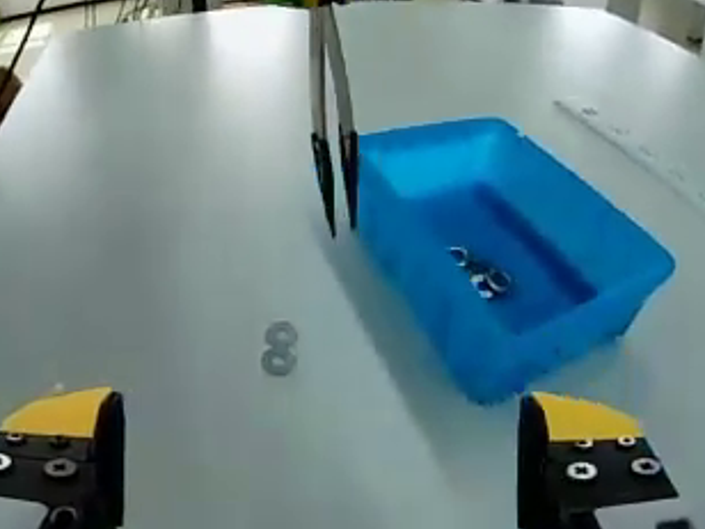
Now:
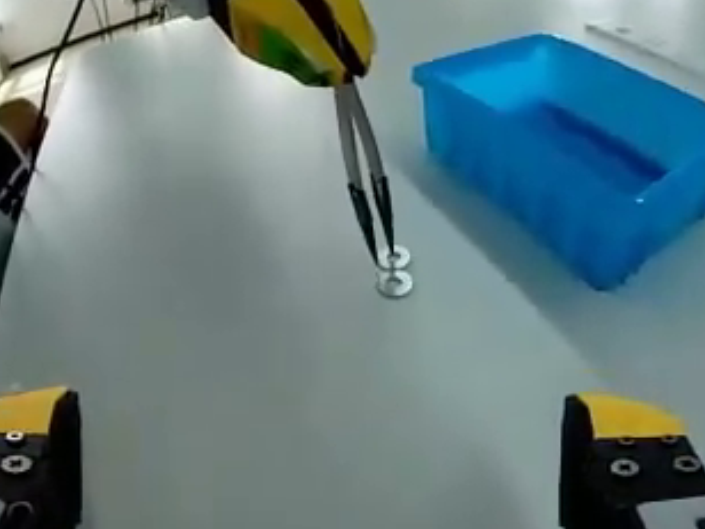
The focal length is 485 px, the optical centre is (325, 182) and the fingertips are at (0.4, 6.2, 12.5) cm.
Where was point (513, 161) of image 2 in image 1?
[422, 259]
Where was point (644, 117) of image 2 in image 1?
[576, 227]
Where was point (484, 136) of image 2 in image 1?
[399, 226]
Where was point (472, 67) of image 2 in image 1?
[409, 145]
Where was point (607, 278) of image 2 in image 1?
[488, 394]
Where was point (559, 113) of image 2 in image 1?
[495, 203]
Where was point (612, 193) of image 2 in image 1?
[497, 325]
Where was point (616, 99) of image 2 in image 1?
[554, 201]
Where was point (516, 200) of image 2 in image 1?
[416, 297]
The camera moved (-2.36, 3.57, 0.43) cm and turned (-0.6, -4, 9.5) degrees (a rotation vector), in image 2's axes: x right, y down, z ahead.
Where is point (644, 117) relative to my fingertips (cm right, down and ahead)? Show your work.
Same point in image 1: (576, 227)
Lens distortion: too large to triangulate
Depth ≈ 24.6 cm
Right of the camera ≈ 19.3 cm
Down from the camera ≈ -3.9 cm
Offset = (right, down, depth) - fingertips = (19.3, -3.9, 24.6) - (0.4, 6.2, 12.5) = (18.9, -10.1, 12.1) cm
Is that point where the fingertips would close? no
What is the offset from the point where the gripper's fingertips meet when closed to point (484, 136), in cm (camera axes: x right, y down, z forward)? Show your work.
Same point in image 1: (399, 226)
Lens distortion: small
With the camera's turn undone = (399, 226) rotated by (0.6, 4, -9.5) degrees = (440, 206)
Disparity in y = 206 - 136 = 70 px
Pixels from centre = 206 - 182 = 24 px
Depth = (focal length * move down - pixels from centre * move ahead) / disparity = (485 * 3.57 - 24 * 0.43) / 70 = (1731.45 - 10.32) / 70 = 1721.13 / 70 = 24.6 cm
Right of the camera ≈ 8.4 cm
Down from the camera ≈ -2.5 cm
Offset = (right, down, depth) - fingertips = (8.4, -2.5, 24.6) - (0.4, 6.2, 12.5) = (8.0, -8.7, 12.1) cm
Is that point where the fingertips would close? no
